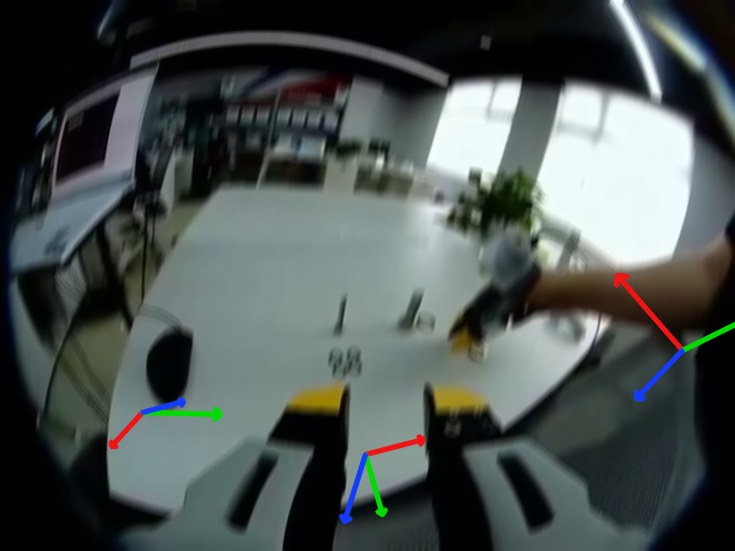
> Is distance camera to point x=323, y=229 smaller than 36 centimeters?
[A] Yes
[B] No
[B] No
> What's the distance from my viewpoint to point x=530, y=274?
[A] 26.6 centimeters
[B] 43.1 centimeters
[A] 26.6 centimeters
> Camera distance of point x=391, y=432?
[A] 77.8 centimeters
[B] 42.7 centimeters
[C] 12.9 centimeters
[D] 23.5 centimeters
[D] 23.5 centimeters
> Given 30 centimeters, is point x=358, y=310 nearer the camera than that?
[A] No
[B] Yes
[A] No
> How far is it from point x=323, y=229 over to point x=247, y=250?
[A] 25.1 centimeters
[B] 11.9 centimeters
[A] 25.1 centimeters
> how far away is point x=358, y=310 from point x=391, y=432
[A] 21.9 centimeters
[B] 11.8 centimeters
[A] 21.9 centimeters
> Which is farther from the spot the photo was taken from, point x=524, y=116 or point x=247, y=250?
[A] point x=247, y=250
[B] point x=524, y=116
[B] point x=524, y=116
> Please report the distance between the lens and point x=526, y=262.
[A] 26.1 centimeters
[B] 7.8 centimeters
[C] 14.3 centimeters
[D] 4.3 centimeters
[A] 26.1 centimeters
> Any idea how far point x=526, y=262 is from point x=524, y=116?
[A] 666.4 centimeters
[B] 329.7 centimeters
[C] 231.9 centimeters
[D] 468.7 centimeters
[B] 329.7 centimeters
